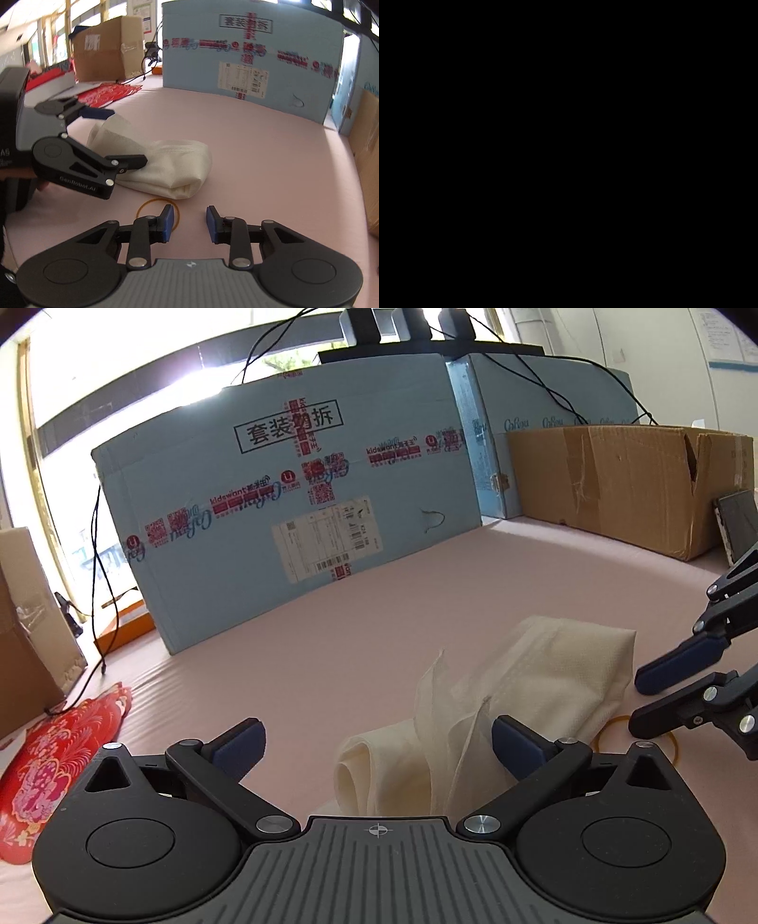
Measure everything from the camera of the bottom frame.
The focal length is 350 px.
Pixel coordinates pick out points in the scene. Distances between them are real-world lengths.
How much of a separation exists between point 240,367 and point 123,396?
1121mm

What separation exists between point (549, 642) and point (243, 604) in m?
0.35

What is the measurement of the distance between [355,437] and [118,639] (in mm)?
501

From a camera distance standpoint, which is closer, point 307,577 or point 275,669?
point 275,669

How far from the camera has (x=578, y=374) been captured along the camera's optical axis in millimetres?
446

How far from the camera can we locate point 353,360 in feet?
1.13

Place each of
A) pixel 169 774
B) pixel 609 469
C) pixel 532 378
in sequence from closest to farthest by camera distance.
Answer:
pixel 169 774
pixel 609 469
pixel 532 378

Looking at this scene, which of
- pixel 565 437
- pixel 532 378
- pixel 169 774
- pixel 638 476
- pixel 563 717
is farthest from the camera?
pixel 532 378

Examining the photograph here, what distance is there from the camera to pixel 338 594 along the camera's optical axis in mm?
400

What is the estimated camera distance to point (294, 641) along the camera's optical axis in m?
0.33

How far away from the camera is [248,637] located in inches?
14.39

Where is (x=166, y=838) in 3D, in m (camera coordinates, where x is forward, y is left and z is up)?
(0.047, 0.038, -0.036)

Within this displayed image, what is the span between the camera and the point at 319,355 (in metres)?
0.35

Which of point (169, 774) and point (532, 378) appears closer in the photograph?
point (169, 774)

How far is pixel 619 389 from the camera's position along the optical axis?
476 mm

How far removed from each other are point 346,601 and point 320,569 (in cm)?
8.1

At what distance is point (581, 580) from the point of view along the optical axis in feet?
0.94

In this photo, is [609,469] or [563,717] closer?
[563,717]

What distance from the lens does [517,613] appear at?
0.27m

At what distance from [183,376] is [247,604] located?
3.30 metres

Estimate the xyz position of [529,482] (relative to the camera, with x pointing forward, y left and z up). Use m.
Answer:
(0.462, -0.224, 0.229)

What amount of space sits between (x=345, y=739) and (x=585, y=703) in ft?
0.43

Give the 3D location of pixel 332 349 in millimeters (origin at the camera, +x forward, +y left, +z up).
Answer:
(350, 62, 377)
